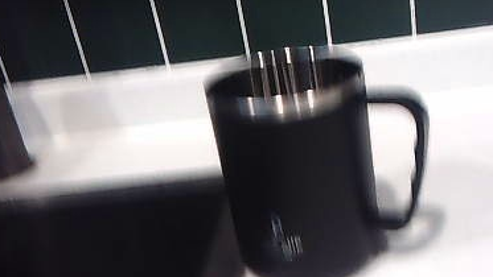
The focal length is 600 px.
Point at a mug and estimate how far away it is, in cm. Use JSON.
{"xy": [290, 111], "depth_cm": 28.7}
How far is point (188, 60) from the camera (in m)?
0.564
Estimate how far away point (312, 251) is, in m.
0.320
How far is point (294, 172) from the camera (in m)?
0.302
